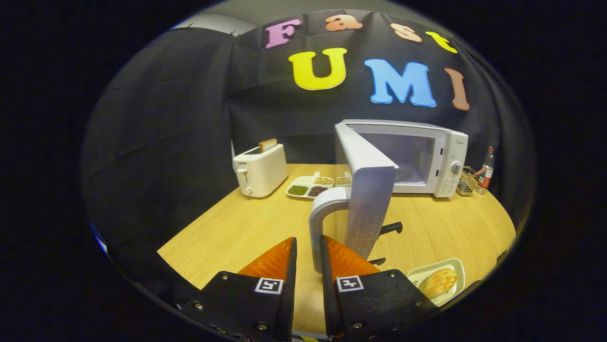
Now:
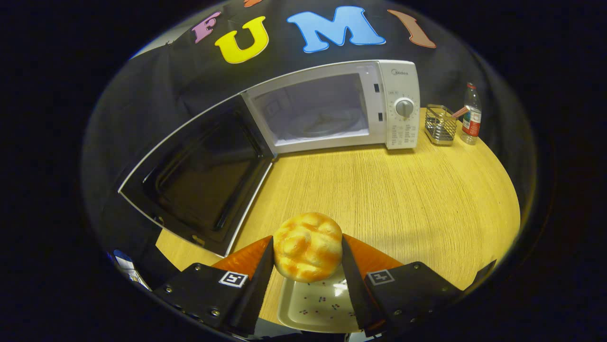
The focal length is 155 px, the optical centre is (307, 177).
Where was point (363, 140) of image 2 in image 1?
[420, 190]
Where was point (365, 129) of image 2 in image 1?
[422, 181]
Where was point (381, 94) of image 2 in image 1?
[443, 156]
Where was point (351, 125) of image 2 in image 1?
[409, 177]
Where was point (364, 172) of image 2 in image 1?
[424, 213]
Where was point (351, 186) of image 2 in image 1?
[419, 222]
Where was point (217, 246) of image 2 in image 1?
hidden
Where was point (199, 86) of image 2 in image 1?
[253, 97]
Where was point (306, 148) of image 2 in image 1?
hidden
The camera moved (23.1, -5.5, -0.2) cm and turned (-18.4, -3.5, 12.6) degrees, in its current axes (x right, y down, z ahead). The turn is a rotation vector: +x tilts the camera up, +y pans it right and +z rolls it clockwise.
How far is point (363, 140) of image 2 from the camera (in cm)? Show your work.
Same point in image 1: (420, 190)
Lens distortion: too large to triangulate
Depth ≈ 36.3 cm
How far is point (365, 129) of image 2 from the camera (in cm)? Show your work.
Same point in image 1: (422, 181)
Lens distortion: too large to triangulate
Depth ≈ 36.0 cm
